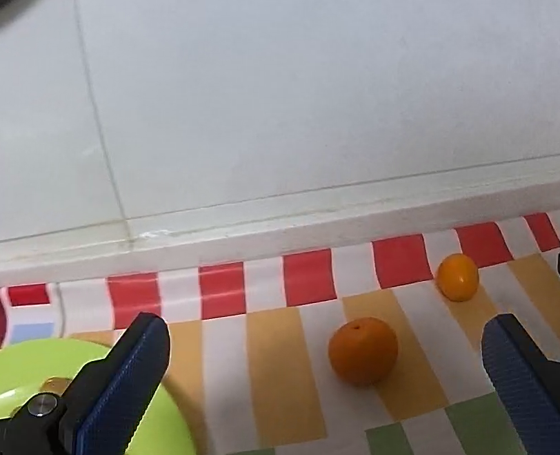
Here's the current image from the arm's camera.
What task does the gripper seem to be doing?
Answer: It seems to be picking up round orange fruits, perhaps to put them on the green plate.
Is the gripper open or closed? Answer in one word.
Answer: Open
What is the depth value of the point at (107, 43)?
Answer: about 9.3 inches
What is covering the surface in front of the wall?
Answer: The surface is covered by a cloth with a colorful pattern of stripes and blocks.
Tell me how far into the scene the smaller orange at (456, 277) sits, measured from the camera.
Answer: about 11.0 inches
